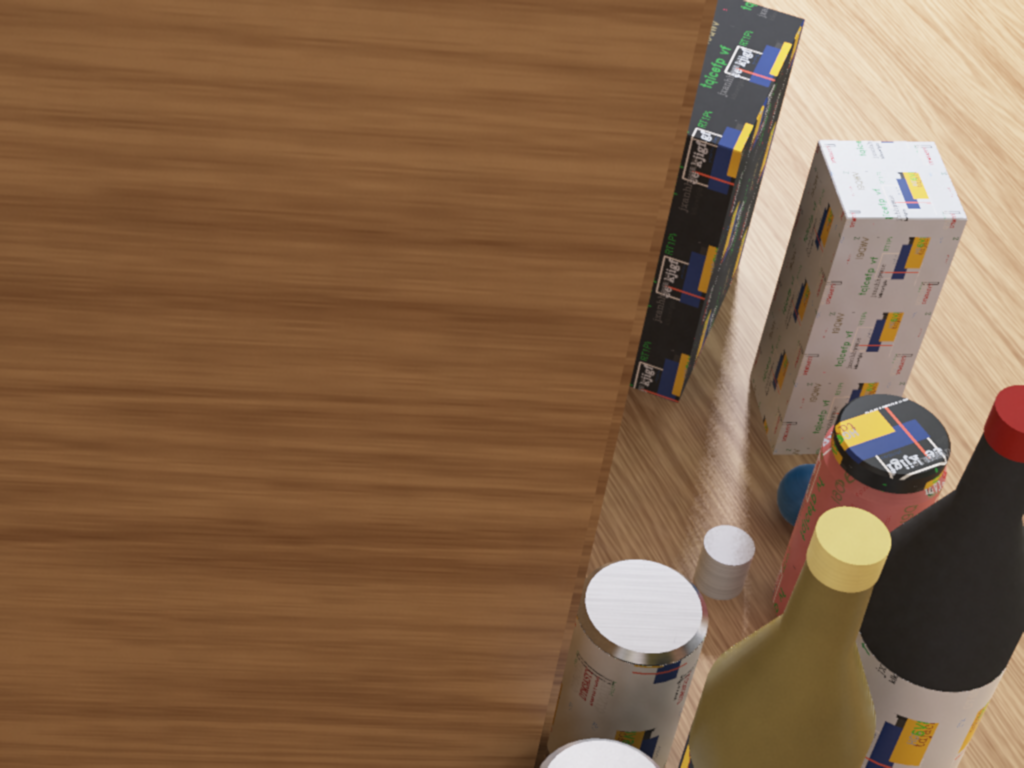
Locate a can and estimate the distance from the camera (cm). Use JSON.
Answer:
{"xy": [630, 658], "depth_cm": 94.7}

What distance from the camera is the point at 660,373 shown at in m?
1.23

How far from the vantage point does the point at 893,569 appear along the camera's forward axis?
0.90 m

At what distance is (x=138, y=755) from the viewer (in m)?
0.91

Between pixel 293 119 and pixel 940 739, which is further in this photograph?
pixel 940 739

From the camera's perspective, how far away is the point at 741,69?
3.790ft

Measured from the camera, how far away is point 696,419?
1.24 m

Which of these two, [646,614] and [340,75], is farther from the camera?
[646,614]

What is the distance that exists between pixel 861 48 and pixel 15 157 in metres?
1.01

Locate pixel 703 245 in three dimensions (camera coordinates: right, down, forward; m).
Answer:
(0.112, -0.081, 1.152)

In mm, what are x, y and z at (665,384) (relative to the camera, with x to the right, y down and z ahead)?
(96, 0, 1235)

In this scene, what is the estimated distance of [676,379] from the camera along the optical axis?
1.23 m

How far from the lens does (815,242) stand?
1.14 m

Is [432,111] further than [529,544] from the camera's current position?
No

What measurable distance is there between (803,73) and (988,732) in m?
0.60

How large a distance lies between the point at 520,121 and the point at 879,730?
1.398ft

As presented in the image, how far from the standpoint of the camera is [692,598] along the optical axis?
0.97 meters

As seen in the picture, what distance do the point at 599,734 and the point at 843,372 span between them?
0.985 ft
